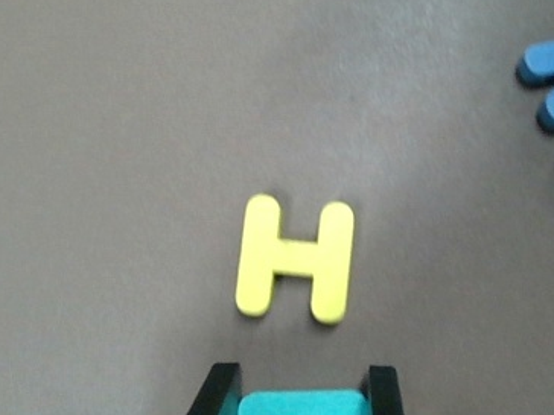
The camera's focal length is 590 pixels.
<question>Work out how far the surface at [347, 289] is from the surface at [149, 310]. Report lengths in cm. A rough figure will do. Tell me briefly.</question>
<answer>The surface at [149, 310] lies at a distance from the surface at [347, 289] of about 6 cm.</answer>
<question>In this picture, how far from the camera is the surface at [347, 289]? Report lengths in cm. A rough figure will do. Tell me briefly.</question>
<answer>The camera sees the surface at [347, 289] at a depth of 16 cm.</answer>
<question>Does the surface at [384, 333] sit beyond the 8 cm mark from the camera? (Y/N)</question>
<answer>Y</answer>
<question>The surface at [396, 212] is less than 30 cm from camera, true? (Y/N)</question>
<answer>Y</answer>
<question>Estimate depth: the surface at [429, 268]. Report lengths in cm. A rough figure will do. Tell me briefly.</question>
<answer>The depth of the surface at [429, 268] is 16 cm.</answer>
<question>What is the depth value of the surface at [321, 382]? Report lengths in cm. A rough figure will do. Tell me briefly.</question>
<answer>Relative to the camera, the surface at [321, 382] sits at a depth of 16 cm.</answer>
